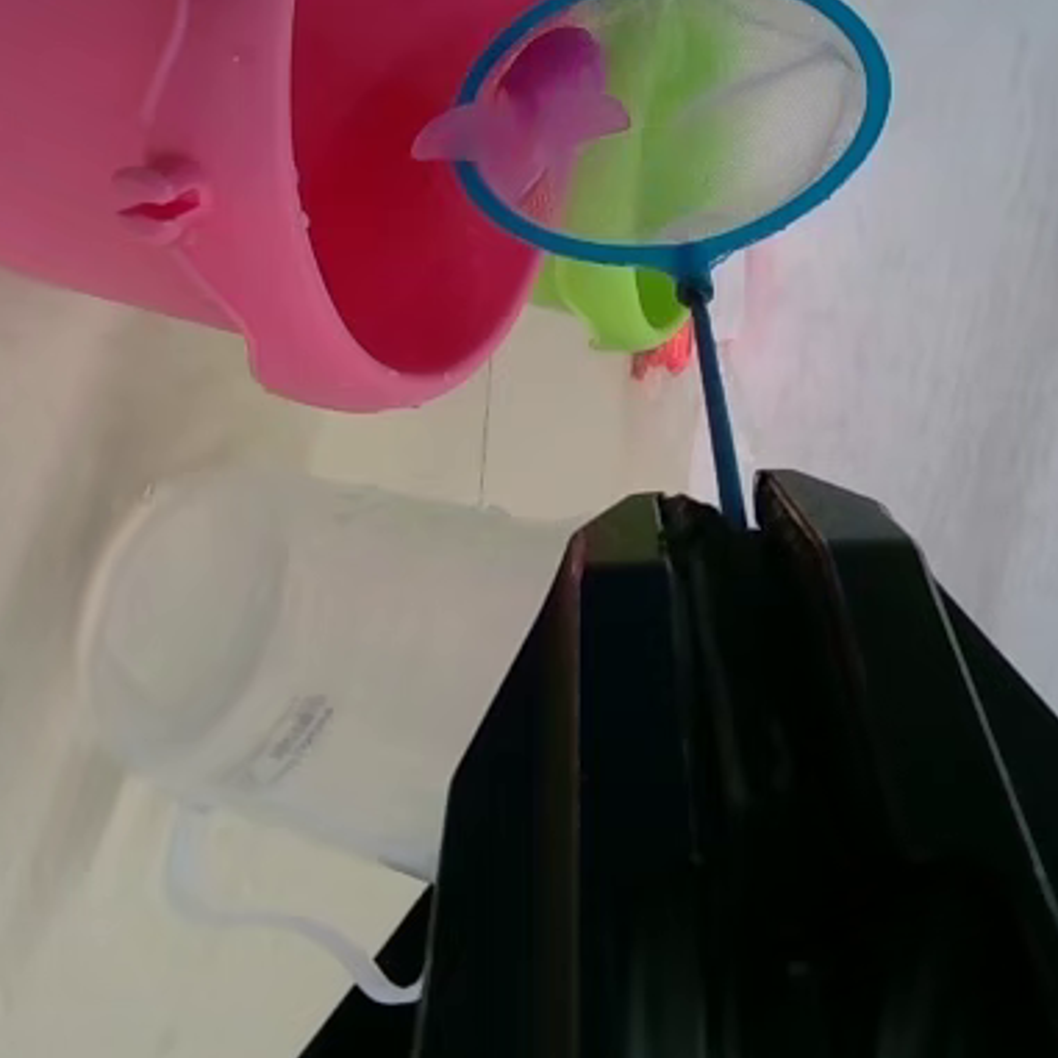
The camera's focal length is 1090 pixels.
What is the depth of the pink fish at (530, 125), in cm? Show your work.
True size ≈ 1.7 cm
Endpoints: (494, 83), (567, 167)
Size in pixels = √((567 − 494)² + (167 − 83)²) = 111 px
Distance = focal length × true size ÷ size in pixels = 1090 × 1.7 ÷ 111 = 16.7 cm
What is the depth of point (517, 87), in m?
0.167
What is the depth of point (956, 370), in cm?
70.4
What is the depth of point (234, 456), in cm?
27.4
